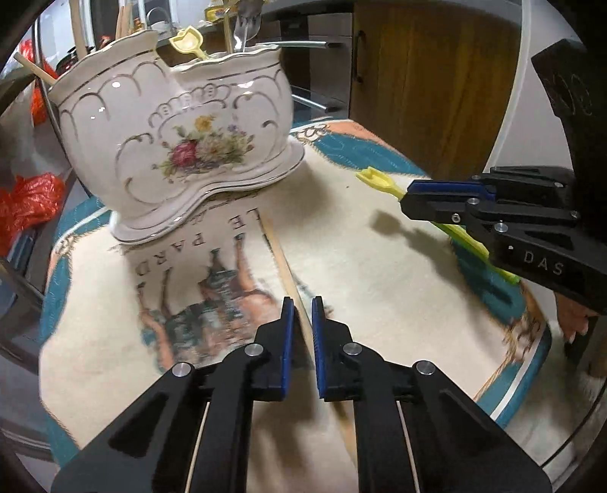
Question: Which is the closer of the two, the point at (457, 193) or the point at (181, 263)?
Answer: the point at (457, 193)

Question: how far away is the point at (335, 300) from the camera in this shot
Answer: approx. 5.2 in

Question: The point at (417, 135) is how far from the camera?
Answer: approx. 17.1 in

Question: Give the depth of the point at (196, 141) relative to the camera.
Answer: approx. 5.0 in

Question: Guess how far the point at (211, 347) is from the lens.
Answer: approx. 4.6 in

Question: How far does the point at (417, 135) sit from the point at (457, 193)?
Answer: approx. 16.8 in

